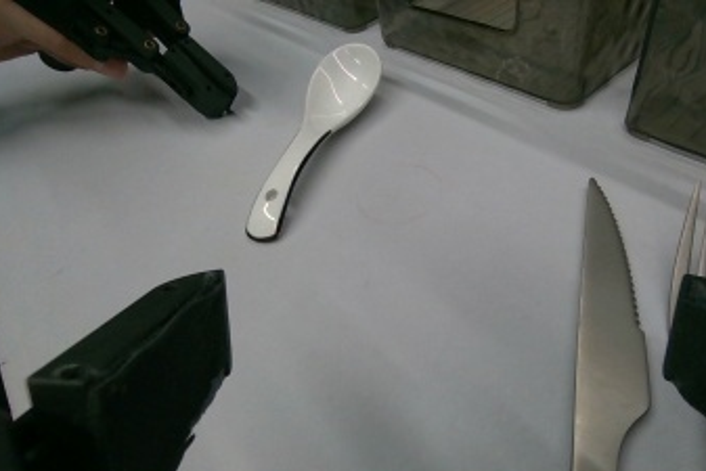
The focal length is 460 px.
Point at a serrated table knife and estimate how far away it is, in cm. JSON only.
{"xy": [610, 348], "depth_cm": 14.3}
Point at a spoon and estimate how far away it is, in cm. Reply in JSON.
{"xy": [346, 76], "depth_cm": 25.4}
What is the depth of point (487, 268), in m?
0.173
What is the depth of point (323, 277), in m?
0.184
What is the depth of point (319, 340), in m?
0.165
